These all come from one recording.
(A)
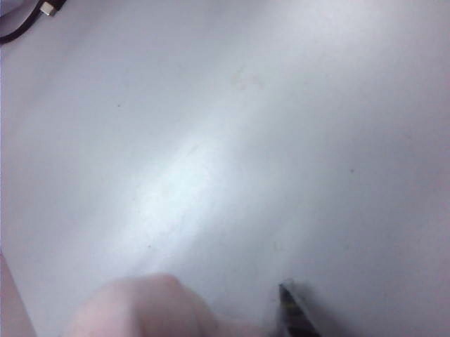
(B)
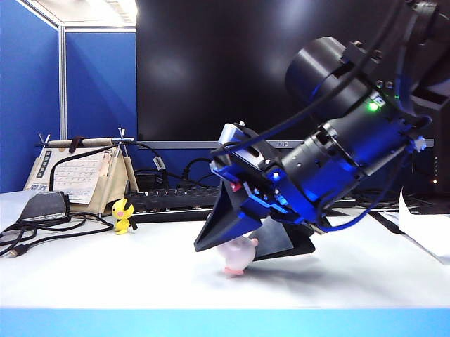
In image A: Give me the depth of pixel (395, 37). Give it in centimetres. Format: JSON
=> {"value_cm": 11.2}
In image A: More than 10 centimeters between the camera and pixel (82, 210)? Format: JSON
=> {"value": true}
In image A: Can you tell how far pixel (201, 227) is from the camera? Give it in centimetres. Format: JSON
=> {"value_cm": 12.7}
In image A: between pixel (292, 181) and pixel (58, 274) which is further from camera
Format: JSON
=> {"value": "pixel (58, 274)"}
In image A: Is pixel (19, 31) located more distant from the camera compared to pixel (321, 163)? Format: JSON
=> {"value": true}
